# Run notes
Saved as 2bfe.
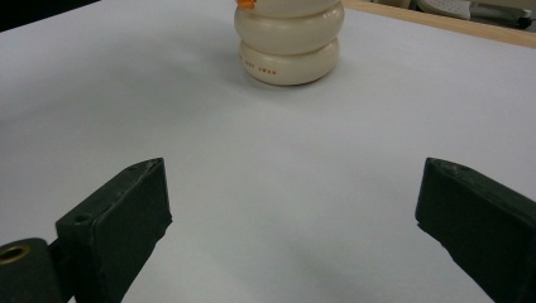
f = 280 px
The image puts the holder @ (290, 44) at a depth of 23.5 centimetres.
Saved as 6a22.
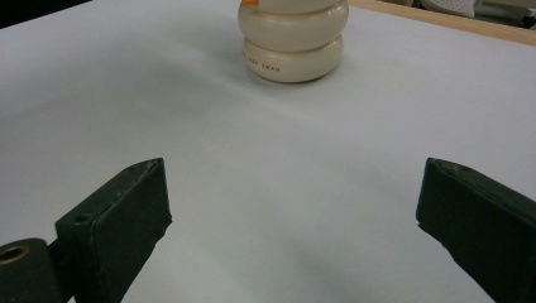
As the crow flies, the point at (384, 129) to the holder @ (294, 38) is 10.6 centimetres.
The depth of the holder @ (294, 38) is 23.1 centimetres.
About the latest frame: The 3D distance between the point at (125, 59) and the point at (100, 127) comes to 12.3 centimetres.
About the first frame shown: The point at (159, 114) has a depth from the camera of 25.3 centimetres.
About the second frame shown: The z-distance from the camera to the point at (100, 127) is 24.2 centimetres.
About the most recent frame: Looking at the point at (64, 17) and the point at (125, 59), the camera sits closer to the point at (125, 59).
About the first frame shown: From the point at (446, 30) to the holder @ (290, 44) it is 23.2 centimetres.
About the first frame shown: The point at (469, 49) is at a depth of 30.0 centimetres.
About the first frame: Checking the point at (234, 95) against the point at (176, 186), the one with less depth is the point at (176, 186).
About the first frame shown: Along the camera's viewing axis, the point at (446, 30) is 33.5 centimetres out.
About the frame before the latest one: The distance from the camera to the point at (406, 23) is 35.6 centimetres.
